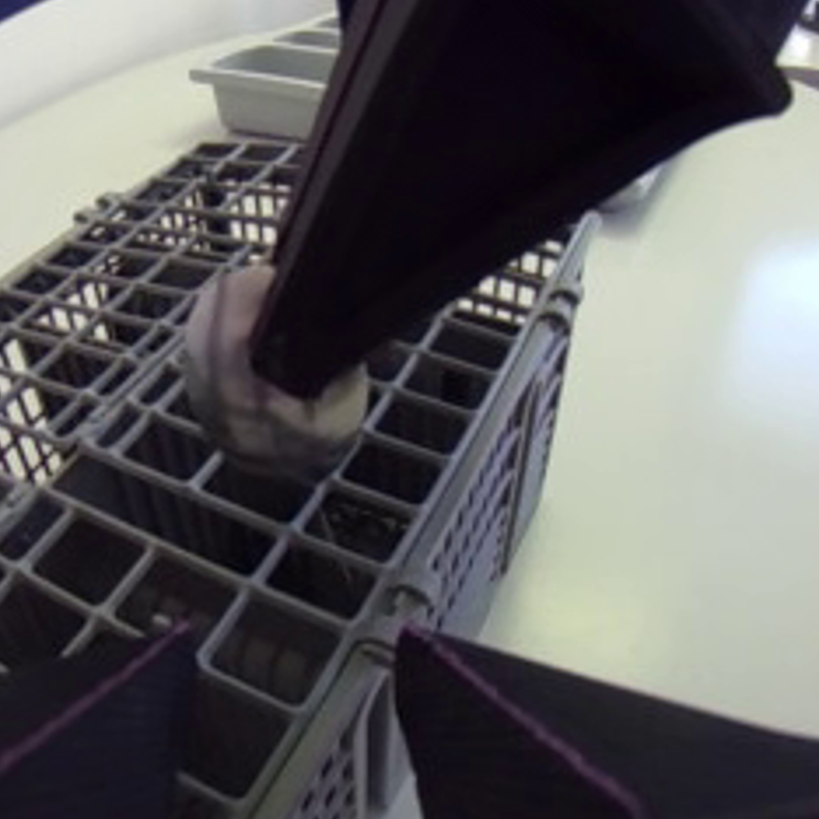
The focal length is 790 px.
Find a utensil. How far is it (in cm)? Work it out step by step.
Position in the image: (285, 407)
Edge pixels: (194, 303), (337, 457)
Span in the image = sqrt((337 - 194)^2 + (457 - 303)^2) = 210 px
True span ≈ 3.9 cm
Distance from the camera = focal length * true span / span in the image = 790 * 3.9 / 210 = 14.7 cm
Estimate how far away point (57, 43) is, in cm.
73.3
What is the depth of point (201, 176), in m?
0.257
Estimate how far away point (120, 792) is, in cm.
7.5
